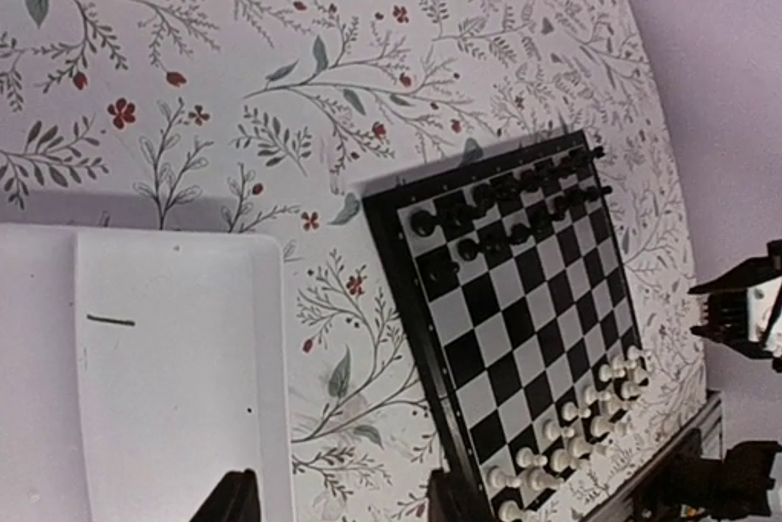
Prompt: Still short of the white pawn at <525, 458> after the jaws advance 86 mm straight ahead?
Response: Yes

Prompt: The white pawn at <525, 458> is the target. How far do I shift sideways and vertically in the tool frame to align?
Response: Go 5.4 in to the right and 8.7 in down.

